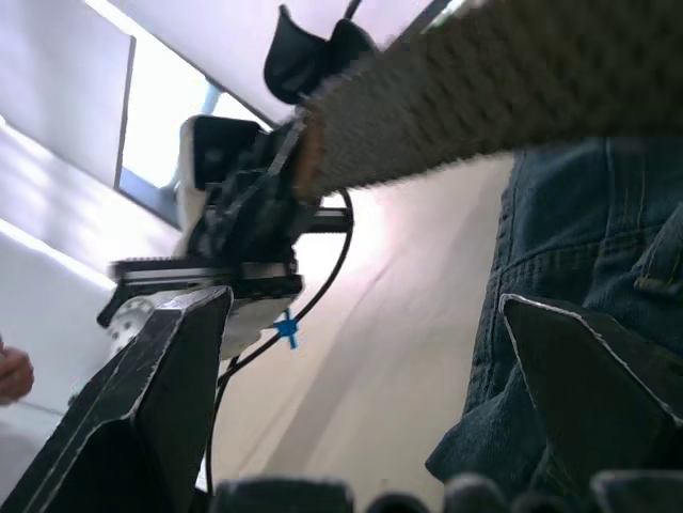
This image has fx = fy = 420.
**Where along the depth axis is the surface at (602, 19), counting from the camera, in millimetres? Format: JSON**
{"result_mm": 57}

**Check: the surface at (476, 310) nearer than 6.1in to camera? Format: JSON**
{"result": false}

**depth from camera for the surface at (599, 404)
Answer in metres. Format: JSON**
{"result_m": 0.072}

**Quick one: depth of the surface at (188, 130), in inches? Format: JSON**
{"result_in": 8.4}

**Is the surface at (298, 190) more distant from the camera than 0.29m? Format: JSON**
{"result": false}

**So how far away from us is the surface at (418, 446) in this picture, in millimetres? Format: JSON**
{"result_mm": 215}

